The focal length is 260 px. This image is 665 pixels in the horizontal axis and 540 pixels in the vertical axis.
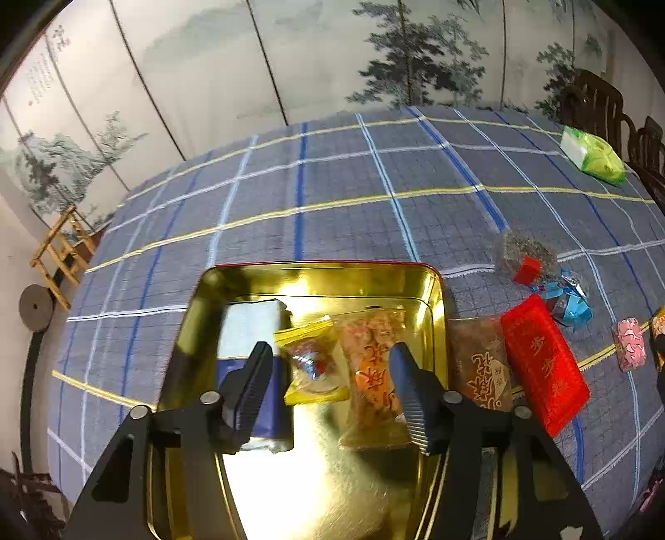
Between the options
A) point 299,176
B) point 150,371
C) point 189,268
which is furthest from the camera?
point 299,176

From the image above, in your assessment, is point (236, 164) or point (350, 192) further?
point (236, 164)

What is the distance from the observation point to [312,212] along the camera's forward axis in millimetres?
272

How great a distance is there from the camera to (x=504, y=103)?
0.755 m

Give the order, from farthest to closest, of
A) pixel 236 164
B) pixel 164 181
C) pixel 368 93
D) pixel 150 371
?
pixel 368 93 > pixel 164 181 > pixel 236 164 > pixel 150 371

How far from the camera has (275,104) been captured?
79.4 centimetres

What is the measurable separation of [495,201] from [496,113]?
359mm

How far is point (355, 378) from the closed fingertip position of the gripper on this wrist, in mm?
34

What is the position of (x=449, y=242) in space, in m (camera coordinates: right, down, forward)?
(0.110, -0.037, 0.219)

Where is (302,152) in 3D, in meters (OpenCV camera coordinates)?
(-0.044, -0.201, 0.358)

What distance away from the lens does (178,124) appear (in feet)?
2.566

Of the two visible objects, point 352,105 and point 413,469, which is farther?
point 352,105

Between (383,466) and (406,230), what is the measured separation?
0.662 ft

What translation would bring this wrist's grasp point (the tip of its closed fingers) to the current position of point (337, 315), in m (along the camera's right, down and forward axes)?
(0.005, -0.011, 0.053)

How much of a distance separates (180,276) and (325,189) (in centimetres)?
20.1

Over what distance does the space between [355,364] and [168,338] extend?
0.191m

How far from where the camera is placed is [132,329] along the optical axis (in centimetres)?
23.3

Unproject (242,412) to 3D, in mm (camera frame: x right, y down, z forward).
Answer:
(-29, 42, 71)

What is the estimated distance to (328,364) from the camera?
161 millimetres

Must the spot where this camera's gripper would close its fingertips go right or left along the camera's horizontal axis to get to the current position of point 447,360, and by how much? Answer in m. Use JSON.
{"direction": "right", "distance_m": 0.061}

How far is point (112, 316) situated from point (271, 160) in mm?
335

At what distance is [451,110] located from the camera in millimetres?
394

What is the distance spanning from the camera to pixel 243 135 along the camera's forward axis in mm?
890

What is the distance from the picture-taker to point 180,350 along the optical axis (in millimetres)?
159

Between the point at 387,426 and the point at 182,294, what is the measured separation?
0.236m

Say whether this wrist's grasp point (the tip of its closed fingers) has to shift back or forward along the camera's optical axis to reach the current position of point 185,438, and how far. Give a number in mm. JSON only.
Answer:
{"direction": "back", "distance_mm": 78}

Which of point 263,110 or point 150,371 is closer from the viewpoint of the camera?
point 150,371
